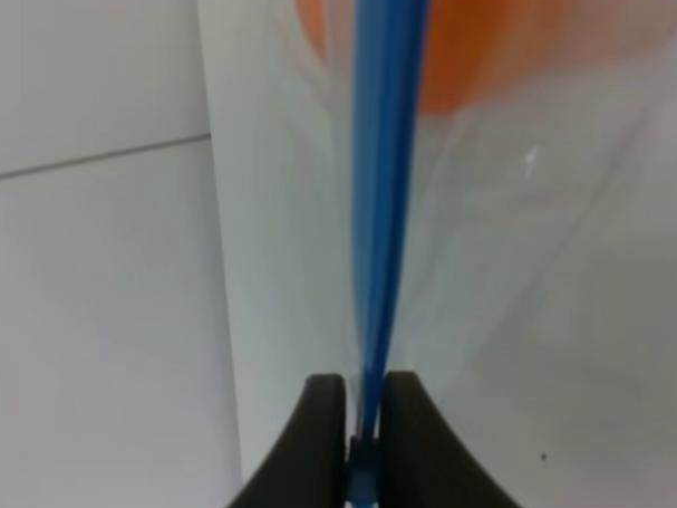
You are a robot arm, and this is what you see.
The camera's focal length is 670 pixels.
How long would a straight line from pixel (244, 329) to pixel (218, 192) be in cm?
11.4
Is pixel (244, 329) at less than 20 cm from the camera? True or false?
False
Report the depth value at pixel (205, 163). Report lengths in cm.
47.5
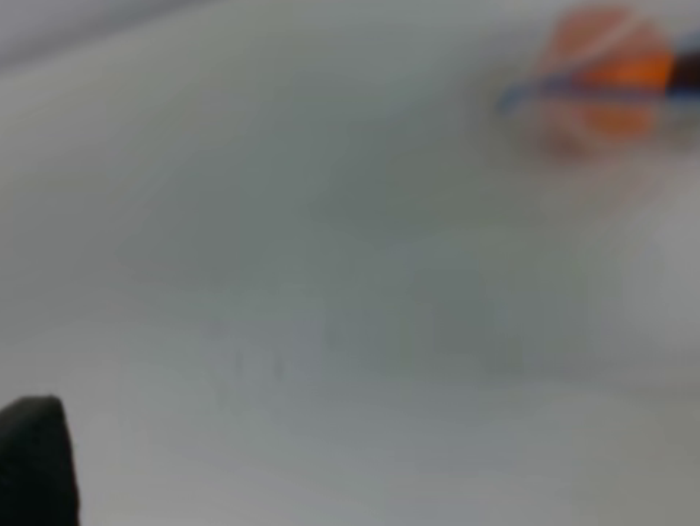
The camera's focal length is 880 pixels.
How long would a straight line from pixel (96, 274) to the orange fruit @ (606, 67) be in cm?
33.2
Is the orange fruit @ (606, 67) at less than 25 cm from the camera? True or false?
False
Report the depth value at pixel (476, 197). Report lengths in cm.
51.2
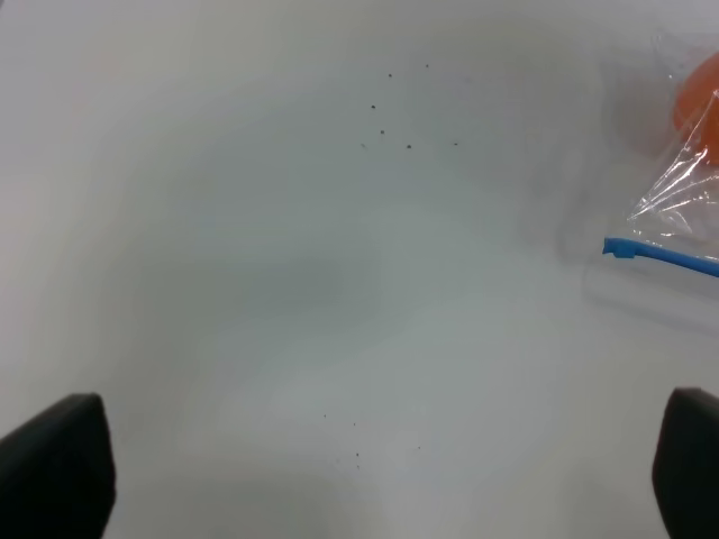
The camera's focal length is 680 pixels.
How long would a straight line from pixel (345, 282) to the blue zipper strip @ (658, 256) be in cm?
19.4
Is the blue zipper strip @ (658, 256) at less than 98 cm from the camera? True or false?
True
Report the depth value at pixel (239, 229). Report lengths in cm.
43.5
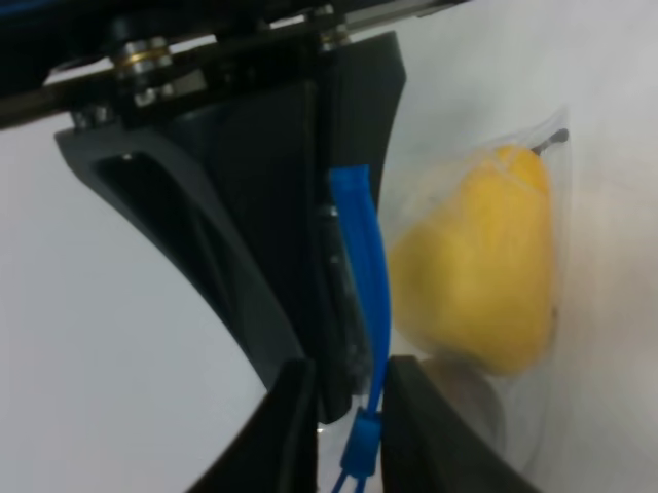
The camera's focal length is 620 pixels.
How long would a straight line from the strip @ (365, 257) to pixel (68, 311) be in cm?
38.1
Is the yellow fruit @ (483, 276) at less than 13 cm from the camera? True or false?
False
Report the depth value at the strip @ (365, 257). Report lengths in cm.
11.8
